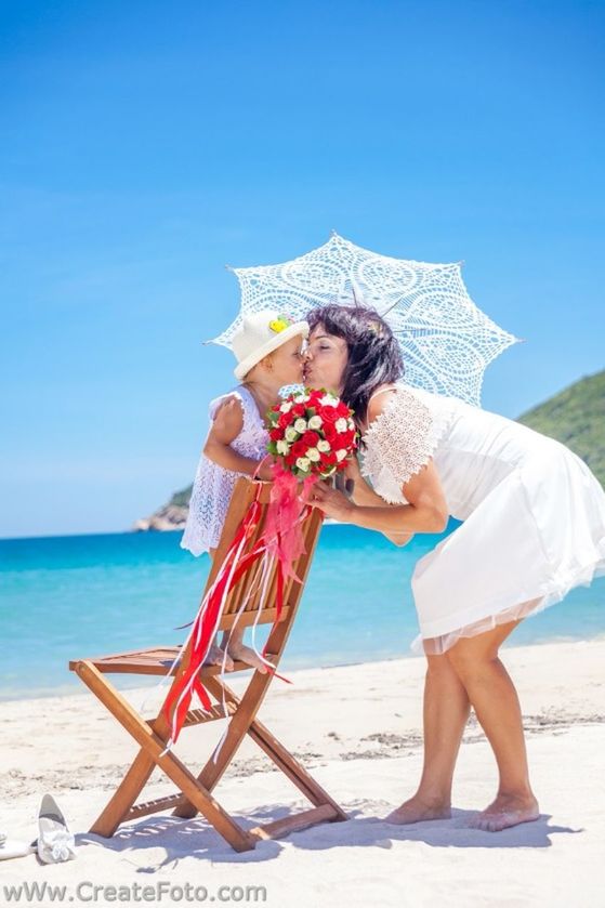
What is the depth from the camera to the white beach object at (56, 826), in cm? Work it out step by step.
Edge pixels: (49, 794), (49, 864)
Physical span across the line of sight ≈ 22.8 cm
Apparent span = 864 - 794 = 70 px
Focal length ≈ 1050 px
Depth = focal length · physical span / apparent span = 1050 · 22.8 / 70 = 342.0 cm
